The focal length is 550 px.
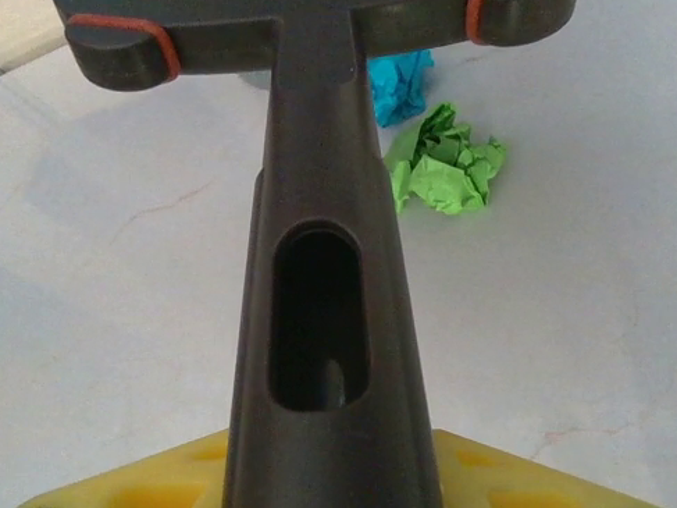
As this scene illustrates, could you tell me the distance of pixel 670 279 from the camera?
203 mm

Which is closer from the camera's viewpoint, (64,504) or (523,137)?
(64,504)

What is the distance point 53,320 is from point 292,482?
0.389 meters

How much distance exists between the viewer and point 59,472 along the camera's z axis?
1.019 ft

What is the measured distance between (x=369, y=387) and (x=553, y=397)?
0.167m

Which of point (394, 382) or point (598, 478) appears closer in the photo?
point (394, 382)

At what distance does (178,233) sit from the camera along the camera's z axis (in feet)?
1.199

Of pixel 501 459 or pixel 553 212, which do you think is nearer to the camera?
pixel 501 459

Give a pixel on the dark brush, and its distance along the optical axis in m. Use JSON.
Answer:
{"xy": [319, 10], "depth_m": 0.119}

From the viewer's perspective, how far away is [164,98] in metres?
0.469

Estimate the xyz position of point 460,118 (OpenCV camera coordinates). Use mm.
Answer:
(65, -72, 292)

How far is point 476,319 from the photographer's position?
9.19 inches

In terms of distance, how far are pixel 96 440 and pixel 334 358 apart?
29.1 cm

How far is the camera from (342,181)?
79 millimetres

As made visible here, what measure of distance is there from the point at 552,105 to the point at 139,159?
0.316 m

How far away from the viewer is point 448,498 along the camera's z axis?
70mm

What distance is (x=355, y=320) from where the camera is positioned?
6.9 centimetres

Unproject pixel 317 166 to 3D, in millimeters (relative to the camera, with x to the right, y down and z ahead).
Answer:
(-3, -13, 81)
